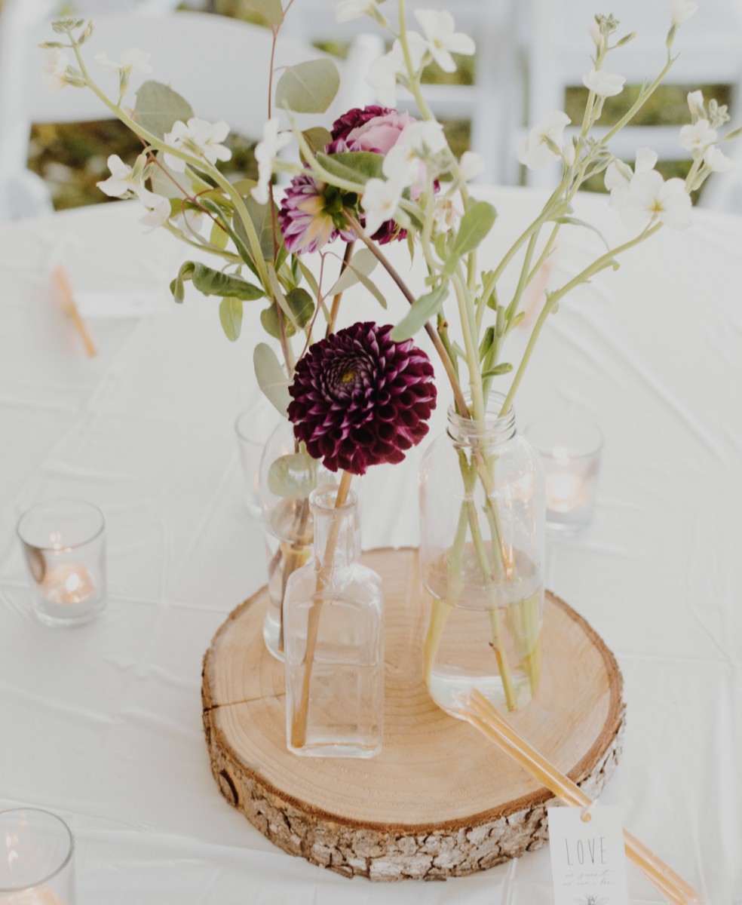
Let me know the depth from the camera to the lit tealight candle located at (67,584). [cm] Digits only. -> 100.7
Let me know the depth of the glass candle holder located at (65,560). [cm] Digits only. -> 99.9
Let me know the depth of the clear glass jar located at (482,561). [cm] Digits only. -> 85.2
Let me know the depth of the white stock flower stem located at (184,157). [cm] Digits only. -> 75.9
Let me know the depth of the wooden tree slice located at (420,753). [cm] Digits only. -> 89.1
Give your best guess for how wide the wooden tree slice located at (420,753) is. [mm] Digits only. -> 222
